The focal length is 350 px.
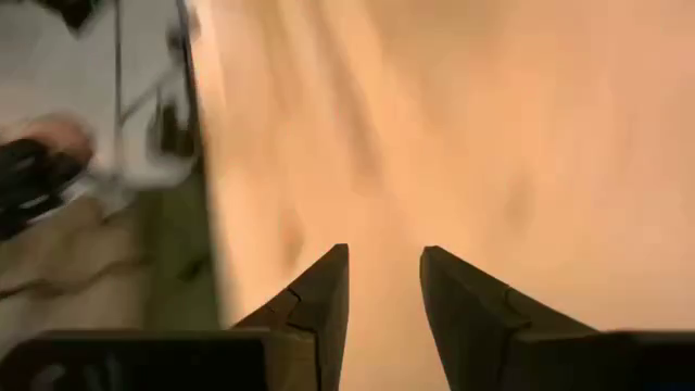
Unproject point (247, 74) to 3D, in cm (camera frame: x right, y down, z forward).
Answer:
(-11.1, -13.6, 38.7)

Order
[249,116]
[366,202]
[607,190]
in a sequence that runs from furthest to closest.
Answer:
[249,116] → [366,202] → [607,190]

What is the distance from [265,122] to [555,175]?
0.853 ft

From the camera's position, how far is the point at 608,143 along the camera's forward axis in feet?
0.660

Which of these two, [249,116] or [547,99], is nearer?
[547,99]

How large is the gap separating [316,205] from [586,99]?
0.672 feet

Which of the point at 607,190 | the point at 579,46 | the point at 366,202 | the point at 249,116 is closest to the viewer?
the point at 607,190

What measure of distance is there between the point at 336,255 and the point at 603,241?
0.175 meters

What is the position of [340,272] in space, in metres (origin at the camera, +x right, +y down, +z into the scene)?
(-0.002, 0.018, 0.085)

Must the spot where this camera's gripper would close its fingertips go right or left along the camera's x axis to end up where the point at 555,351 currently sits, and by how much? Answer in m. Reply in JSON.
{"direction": "right", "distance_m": 0.017}

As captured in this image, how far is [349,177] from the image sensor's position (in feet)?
0.953

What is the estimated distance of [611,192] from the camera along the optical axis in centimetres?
19.6

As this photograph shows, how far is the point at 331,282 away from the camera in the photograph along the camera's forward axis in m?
0.078

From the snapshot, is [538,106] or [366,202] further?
[366,202]

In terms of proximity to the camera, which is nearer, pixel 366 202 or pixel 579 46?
pixel 579 46

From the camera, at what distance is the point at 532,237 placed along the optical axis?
0.700ft

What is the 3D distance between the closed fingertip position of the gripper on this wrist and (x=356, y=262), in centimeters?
16.7

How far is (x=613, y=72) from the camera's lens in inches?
8.12

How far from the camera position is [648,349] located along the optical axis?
35mm

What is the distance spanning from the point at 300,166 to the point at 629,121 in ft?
0.777

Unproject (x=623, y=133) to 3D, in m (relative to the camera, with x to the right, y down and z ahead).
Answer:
(0.156, -0.037, 0.198)

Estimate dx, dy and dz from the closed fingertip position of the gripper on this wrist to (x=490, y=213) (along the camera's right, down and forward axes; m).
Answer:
(0.081, -0.009, 0.119)

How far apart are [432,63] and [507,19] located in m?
0.057

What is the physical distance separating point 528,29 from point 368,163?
0.471 feet

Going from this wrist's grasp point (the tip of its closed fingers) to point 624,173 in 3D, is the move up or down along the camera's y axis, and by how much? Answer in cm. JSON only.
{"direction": "up", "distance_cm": 3.3}

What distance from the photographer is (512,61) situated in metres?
0.238

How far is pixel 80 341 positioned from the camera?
3.6 centimetres
